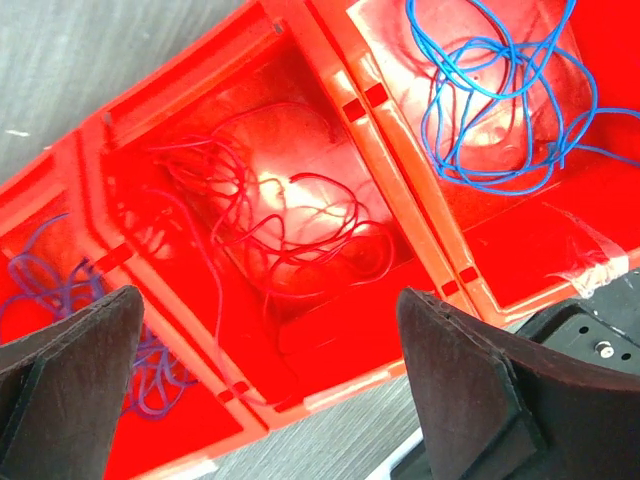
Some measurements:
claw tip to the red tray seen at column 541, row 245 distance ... 141 millimetres
